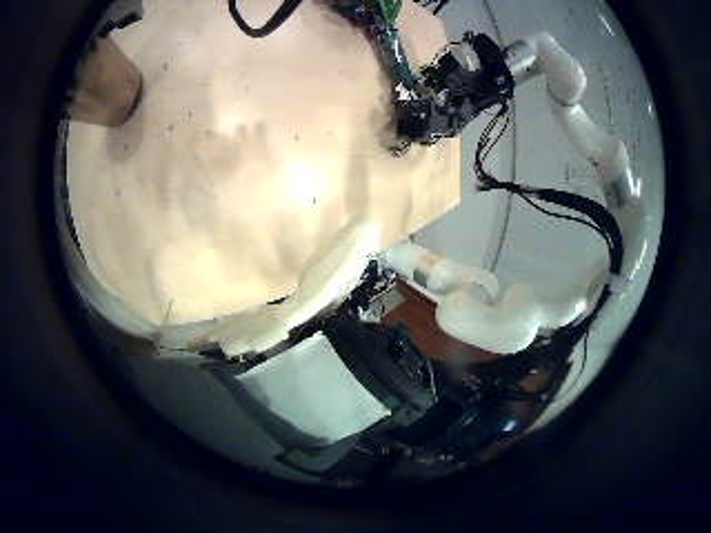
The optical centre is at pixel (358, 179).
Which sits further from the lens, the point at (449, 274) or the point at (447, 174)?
point at (447, 174)

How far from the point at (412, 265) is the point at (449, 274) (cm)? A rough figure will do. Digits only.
11

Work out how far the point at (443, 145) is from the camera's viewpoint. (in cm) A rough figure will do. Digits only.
52

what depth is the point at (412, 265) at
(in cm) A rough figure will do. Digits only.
40

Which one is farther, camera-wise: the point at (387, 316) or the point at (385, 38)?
point at (387, 316)

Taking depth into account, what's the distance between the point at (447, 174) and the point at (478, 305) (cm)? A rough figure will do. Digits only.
44

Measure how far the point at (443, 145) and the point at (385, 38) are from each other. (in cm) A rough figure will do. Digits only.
37

